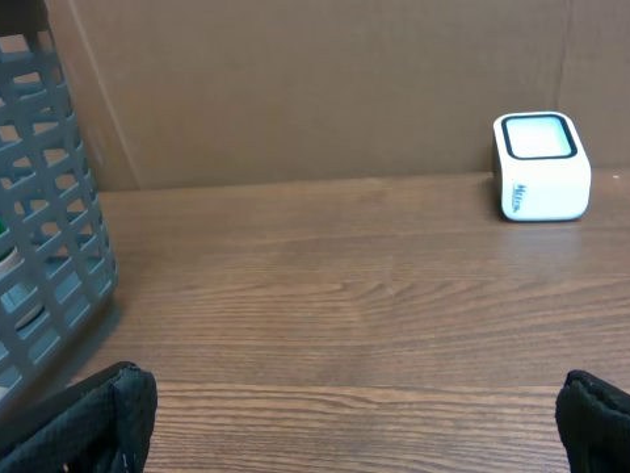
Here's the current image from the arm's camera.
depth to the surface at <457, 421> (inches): 10.4
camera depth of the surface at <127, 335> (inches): 15.5
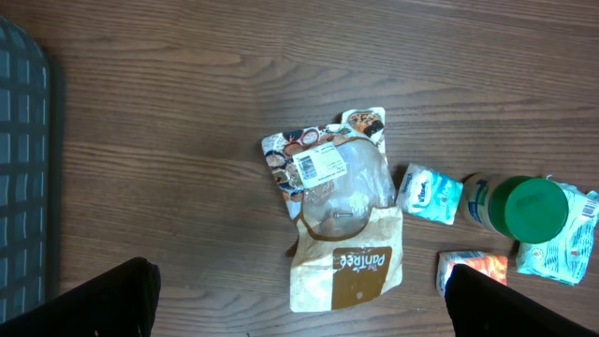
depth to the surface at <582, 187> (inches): 15.2
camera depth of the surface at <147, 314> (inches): 3.7
